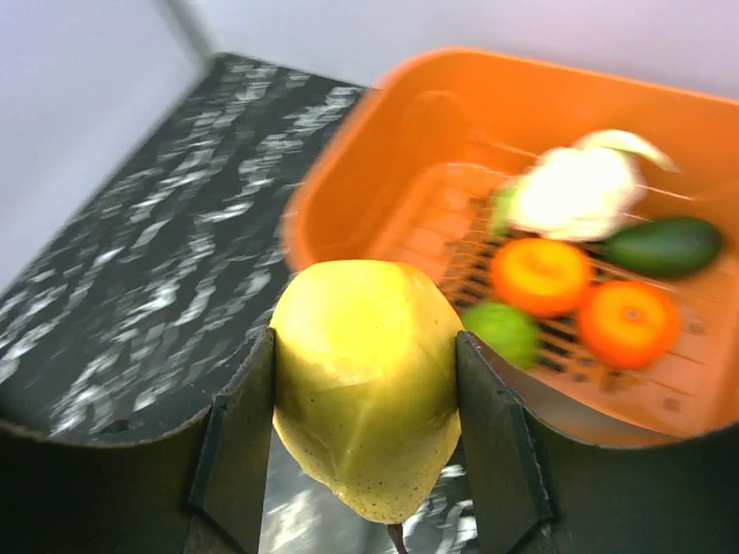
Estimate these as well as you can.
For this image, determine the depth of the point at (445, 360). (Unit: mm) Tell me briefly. Roughly 134mm from the viewpoint.
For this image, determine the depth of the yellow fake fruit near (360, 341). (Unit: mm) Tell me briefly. Roughly 127mm from the viewpoint.
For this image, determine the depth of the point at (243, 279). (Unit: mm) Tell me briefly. Roughly 558mm from the viewpoint.
